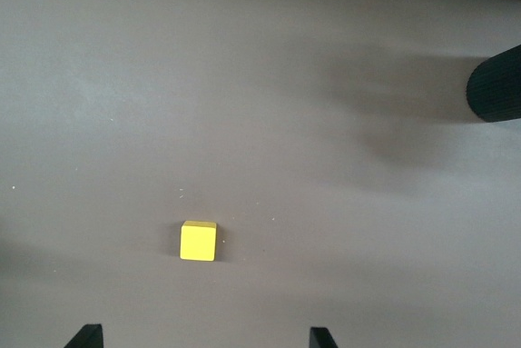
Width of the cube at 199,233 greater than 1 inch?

Yes.

